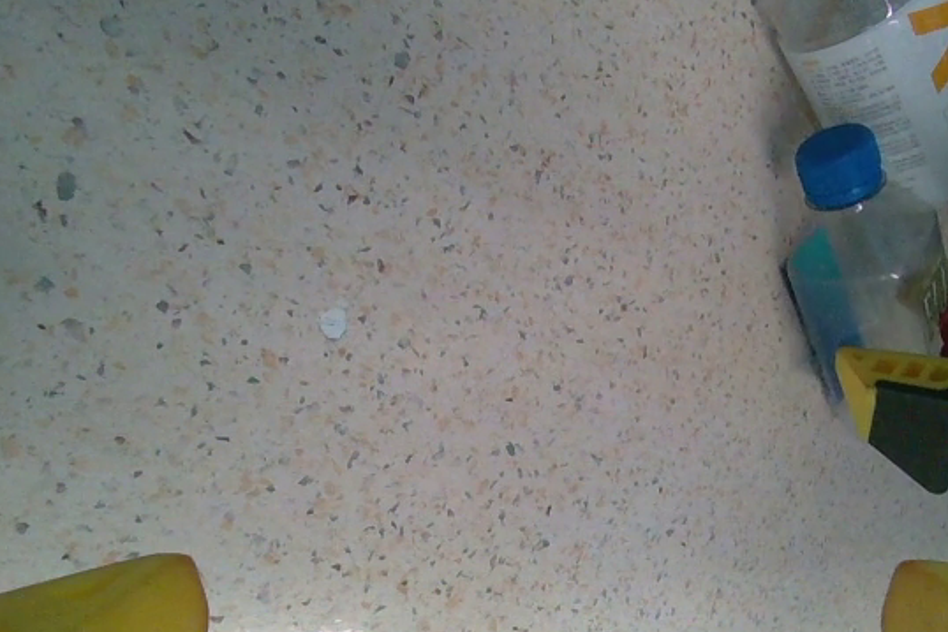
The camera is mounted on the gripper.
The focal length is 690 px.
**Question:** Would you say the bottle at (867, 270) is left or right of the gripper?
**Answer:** right

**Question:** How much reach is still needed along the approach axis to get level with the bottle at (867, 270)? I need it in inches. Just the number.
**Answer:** 7.8

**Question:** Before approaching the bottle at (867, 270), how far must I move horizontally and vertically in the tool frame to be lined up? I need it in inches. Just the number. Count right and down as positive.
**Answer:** (5.2, 1.1)

